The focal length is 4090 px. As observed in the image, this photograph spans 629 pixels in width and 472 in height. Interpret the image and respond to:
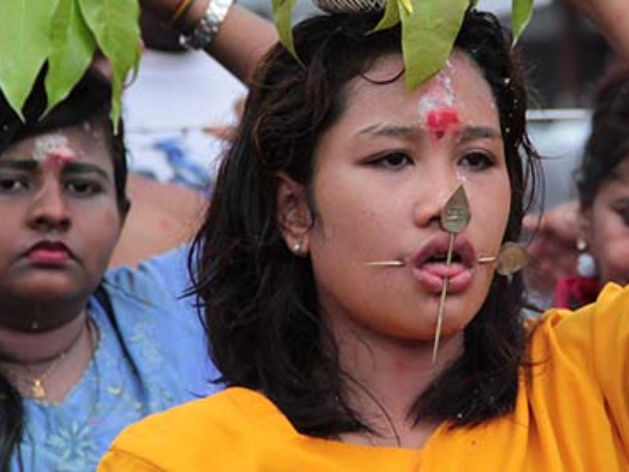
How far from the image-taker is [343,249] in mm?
5043

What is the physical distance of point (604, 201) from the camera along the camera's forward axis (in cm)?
769

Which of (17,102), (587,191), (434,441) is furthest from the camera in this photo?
(587,191)

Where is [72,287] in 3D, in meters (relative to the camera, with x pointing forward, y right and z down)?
(6.58, -0.39, 0.08)

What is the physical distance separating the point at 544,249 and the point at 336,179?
3853 millimetres

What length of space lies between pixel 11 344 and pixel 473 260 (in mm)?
1839

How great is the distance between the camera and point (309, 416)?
194 inches

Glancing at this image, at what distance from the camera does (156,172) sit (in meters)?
8.55

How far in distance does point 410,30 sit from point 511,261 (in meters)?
0.33

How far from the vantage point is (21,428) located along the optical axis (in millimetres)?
6354

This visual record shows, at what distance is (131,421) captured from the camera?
652 cm

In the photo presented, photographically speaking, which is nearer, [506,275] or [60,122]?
[506,275]

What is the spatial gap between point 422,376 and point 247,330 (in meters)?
0.27

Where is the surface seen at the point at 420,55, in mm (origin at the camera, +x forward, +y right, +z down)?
(5011, 130, -220)

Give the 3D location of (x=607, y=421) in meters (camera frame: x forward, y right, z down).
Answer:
(5.00, 0.36, 0.23)

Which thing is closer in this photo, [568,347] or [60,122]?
[568,347]

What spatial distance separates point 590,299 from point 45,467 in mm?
1502

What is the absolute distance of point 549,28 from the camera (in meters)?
30.5

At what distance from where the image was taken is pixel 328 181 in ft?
16.8

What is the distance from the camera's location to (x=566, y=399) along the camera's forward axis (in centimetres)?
504

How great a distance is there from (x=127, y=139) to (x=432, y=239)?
3.75 metres

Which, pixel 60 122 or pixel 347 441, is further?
pixel 60 122

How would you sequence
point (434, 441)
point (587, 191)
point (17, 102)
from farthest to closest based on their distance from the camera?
point (587, 191) → point (17, 102) → point (434, 441)
